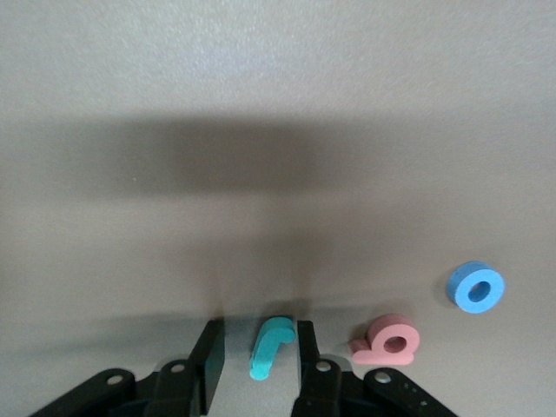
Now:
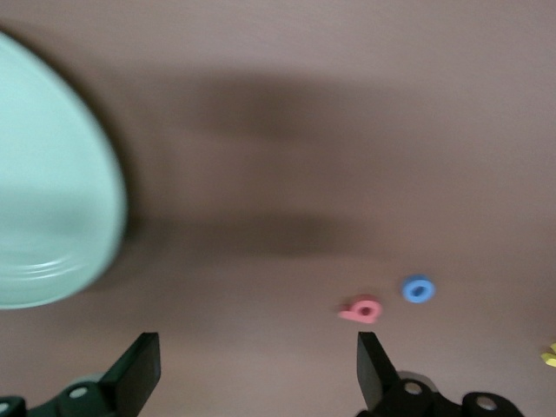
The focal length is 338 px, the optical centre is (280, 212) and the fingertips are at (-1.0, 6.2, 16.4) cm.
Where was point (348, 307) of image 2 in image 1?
[367, 343]
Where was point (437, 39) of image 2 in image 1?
out of view
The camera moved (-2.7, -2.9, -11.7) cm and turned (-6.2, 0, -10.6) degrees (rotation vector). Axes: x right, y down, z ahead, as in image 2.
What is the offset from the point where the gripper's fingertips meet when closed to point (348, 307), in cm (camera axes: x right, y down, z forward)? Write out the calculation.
In image 1: (367, 343)
Lens distortion: small
With the camera's turn undone = (367, 343) rotated by (6.2, 0, 10.6) degrees = (342, 316)
Disparity in y = 316 - 307 = 9 px, too small to triangulate
Depth by eye ≈ 29.2 cm
Right of the camera = (x - centre x) * depth / focal length = (348 - 280) * 29.2 / 338 = 5.9 cm
Down from the camera = (y - centre y) * depth / focal length = (307 - 212) * 29.2 / 338 = 8.2 cm
Offset = (right, down, depth) - fingertips = (5.9, 8.2, 29.2) - (-1.0, 6.2, 16.4) = (6.9, 2.0, 12.8) cm
Between the fingers? no
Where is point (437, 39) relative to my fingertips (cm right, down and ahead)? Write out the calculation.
In image 1: out of view, so can't triangulate
Depth by eye ≈ 20.0 cm
Right of the camera ≈ 9.4 cm
Down from the camera ≈ -10.4 cm
Offset = (right, down, depth) - fingertips = (9.4, -10.4, 20.0) - (-1.0, 6.2, 16.4) = (10.4, -16.6, 3.6) cm
Between the fingers? no
